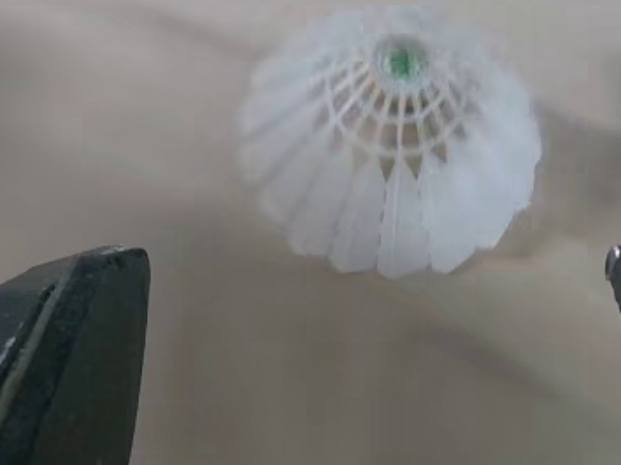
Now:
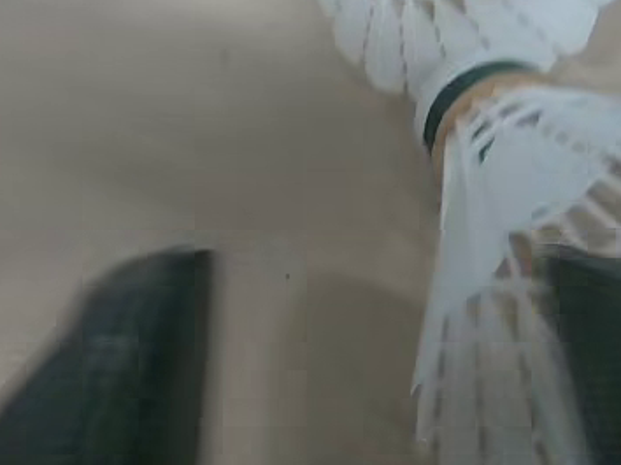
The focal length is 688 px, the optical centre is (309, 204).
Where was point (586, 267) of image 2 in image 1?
on the gripper
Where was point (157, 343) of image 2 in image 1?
on the gripper
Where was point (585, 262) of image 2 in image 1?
on the gripper
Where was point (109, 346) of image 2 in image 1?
on the gripper
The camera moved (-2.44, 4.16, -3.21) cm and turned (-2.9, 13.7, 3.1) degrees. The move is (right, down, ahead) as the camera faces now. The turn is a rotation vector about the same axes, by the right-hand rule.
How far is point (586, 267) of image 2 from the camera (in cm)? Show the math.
Same point in image 1: it moves with the camera, so can't triangulate
Estimated depth ≈ 8.4 cm
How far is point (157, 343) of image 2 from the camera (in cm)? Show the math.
Same point in image 1: it moves with the camera, so can't triangulate
Estimated depth ≈ 6.9 cm
